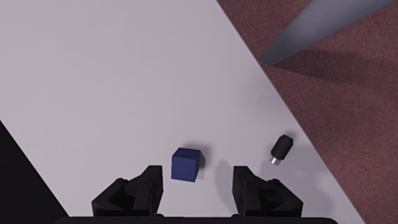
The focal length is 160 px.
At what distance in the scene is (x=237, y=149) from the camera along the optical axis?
0.888ft

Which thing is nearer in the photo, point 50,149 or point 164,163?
point 164,163

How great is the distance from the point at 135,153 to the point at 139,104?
0.095 metres

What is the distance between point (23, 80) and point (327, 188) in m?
0.597

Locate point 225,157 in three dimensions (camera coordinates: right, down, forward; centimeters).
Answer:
(4.5, 7.9, 27.6)

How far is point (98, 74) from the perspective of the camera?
0.295m

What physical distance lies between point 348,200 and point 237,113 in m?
0.221

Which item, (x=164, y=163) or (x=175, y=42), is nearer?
(x=175, y=42)

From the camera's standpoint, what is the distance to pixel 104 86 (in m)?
0.297

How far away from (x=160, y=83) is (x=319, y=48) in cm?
87.4

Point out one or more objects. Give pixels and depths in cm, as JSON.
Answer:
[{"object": "plug", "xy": [280, 149], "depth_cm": 23.8}, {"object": "block", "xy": [185, 165], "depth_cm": 24.8}]

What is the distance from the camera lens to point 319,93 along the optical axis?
2.666 ft

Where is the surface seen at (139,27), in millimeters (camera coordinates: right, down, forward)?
(-101, -144, 270)

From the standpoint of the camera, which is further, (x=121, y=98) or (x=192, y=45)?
(x=121, y=98)

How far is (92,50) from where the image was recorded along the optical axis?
290 mm

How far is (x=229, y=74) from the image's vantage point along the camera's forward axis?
0.255m

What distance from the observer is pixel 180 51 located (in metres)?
0.263

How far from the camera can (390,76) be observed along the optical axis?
2.465ft
